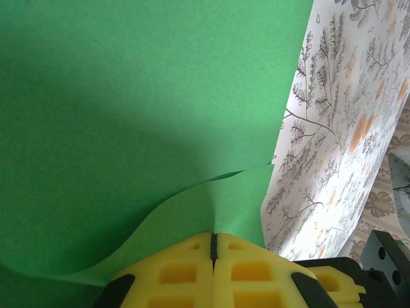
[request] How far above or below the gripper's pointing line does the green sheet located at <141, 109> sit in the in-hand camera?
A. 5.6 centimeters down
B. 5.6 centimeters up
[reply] B
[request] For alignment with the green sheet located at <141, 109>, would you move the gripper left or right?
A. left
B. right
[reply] A
